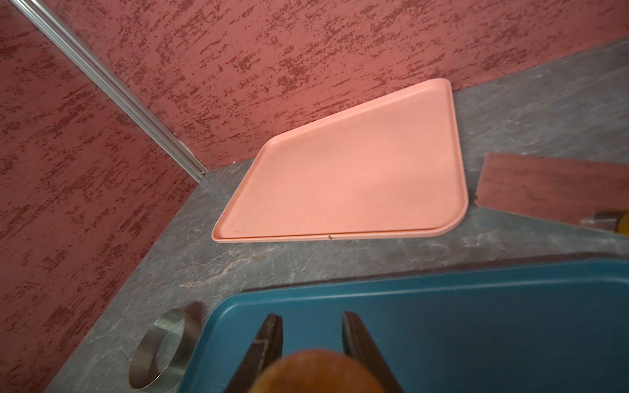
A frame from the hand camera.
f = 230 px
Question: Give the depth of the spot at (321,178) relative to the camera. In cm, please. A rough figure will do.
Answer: 37 cm.

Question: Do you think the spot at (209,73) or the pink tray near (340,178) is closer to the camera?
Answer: The pink tray near (340,178).

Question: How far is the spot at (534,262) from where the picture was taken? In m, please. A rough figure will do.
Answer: 0.17 m.

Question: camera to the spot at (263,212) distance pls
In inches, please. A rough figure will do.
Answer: 15 in.

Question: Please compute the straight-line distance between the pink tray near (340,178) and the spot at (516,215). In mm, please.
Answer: 198 mm.

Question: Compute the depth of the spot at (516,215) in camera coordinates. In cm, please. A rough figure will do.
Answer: 20 cm.

